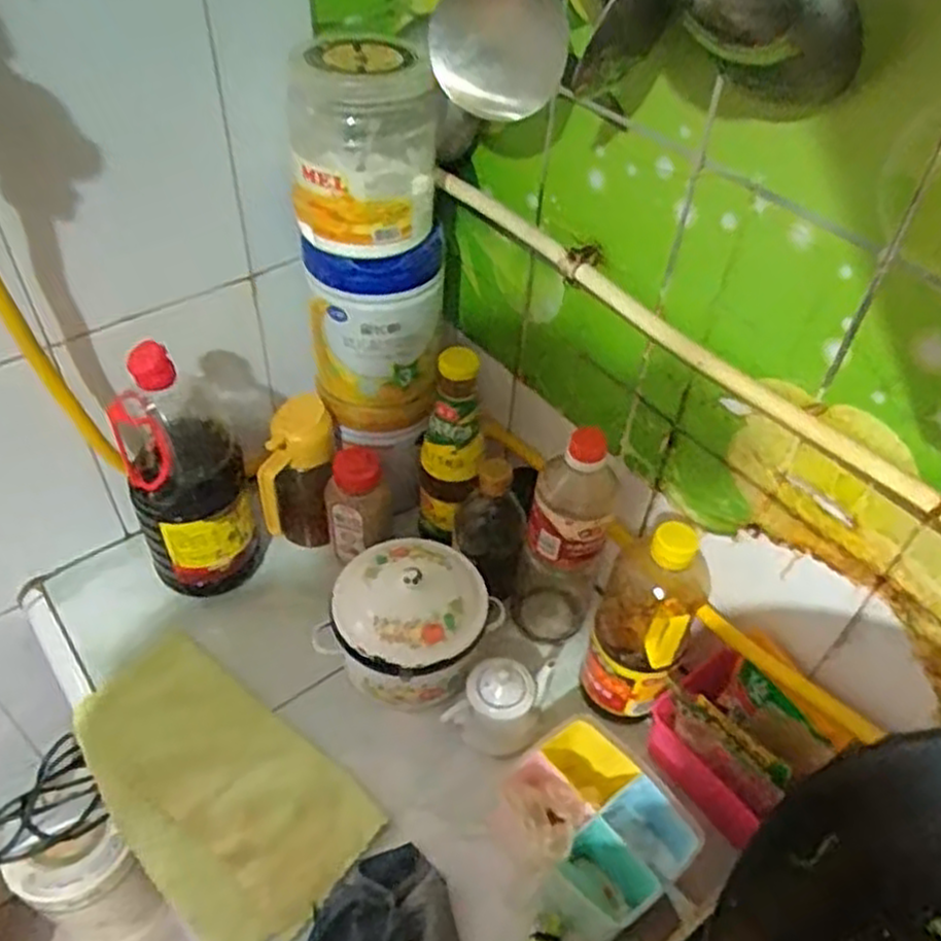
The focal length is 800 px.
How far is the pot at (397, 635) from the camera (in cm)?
80.1
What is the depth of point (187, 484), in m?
0.753
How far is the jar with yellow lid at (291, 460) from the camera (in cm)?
87.9
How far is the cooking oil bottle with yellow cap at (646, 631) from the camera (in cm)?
73.0
